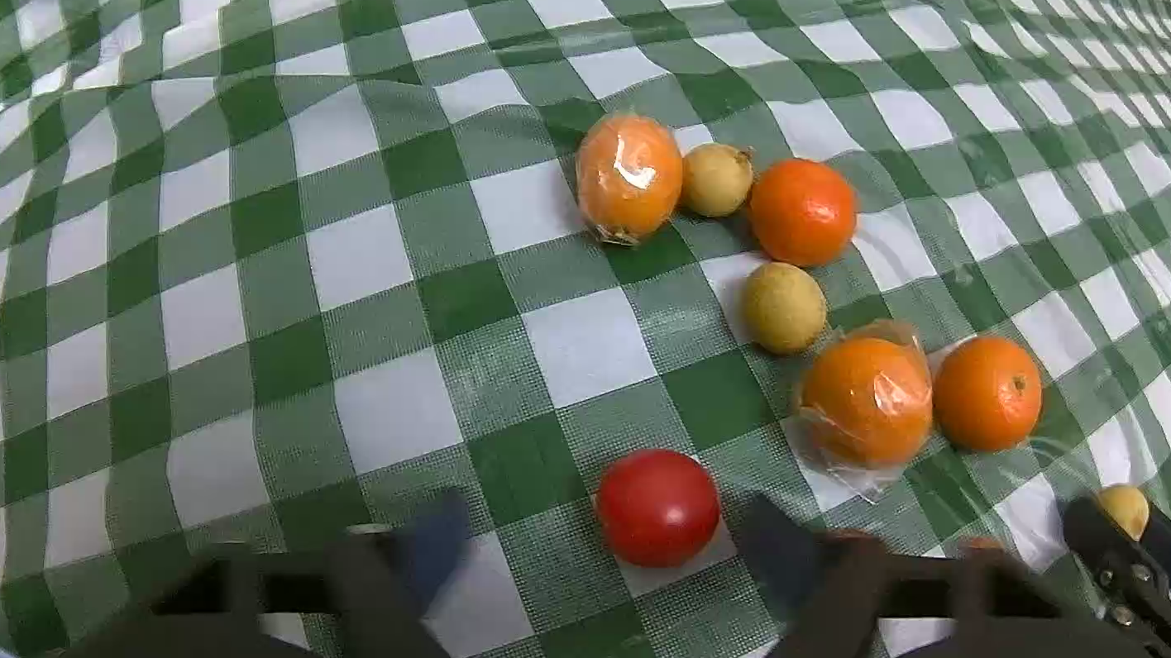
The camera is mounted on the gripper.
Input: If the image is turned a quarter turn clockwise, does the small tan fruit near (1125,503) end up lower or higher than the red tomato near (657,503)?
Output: lower
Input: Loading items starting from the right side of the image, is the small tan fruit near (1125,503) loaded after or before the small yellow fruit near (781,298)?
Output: before
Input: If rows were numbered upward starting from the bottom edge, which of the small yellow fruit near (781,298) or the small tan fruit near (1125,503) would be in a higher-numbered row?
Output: the small yellow fruit
